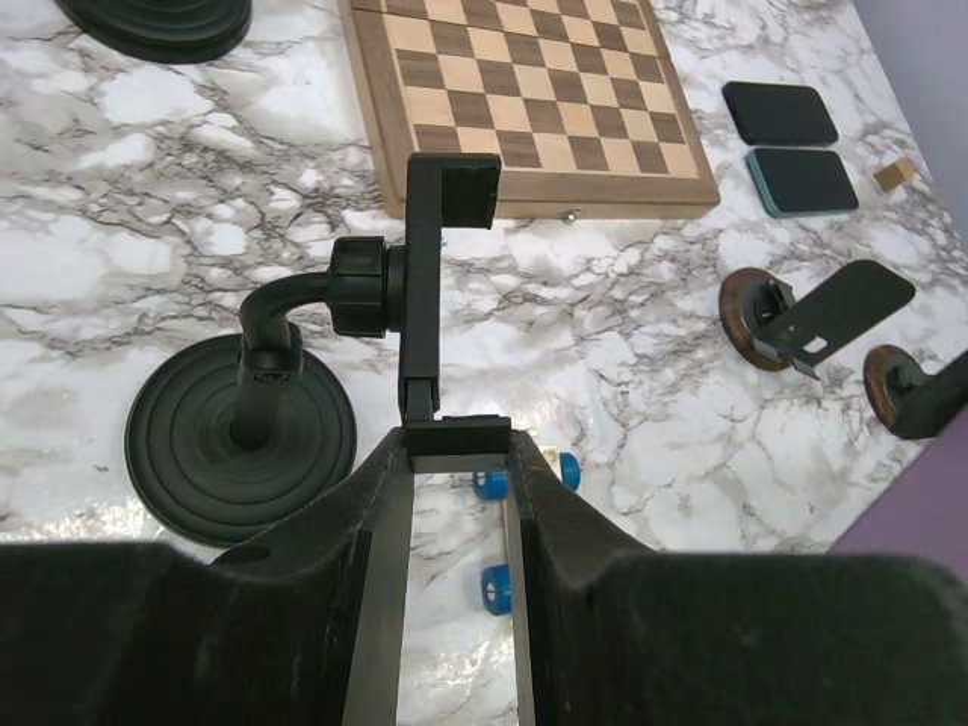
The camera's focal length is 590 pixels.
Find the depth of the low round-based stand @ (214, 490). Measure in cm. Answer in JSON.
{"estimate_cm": 29}
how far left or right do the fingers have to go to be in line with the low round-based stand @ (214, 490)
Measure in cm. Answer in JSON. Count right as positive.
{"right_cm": -13}
